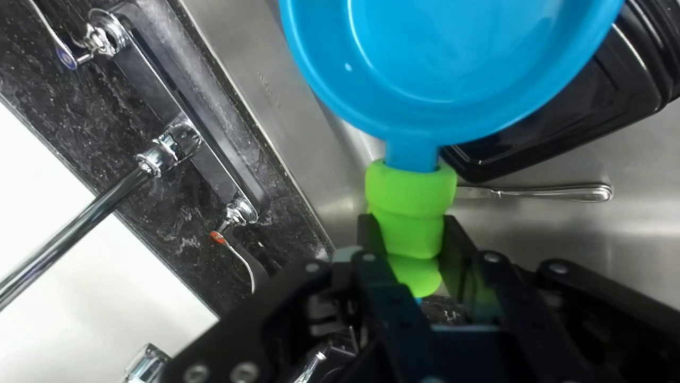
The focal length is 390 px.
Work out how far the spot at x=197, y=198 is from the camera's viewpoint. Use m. 0.474 meters
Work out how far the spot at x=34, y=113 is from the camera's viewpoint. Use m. 0.347 meters
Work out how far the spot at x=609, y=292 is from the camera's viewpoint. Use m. 0.107 meters
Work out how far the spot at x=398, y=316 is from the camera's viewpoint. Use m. 0.091 meters
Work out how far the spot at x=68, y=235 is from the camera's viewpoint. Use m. 0.299 meters
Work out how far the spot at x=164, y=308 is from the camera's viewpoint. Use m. 0.468 meters
